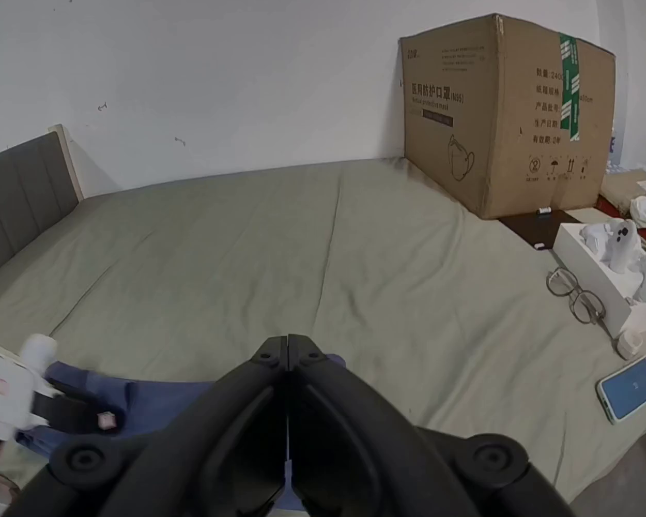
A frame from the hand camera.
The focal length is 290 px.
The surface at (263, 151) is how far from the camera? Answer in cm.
roughly 110 cm
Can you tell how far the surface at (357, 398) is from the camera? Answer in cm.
roughly 7 cm
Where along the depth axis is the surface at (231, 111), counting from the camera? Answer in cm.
roughly 99 cm
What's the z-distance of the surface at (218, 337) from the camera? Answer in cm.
roughly 41 cm
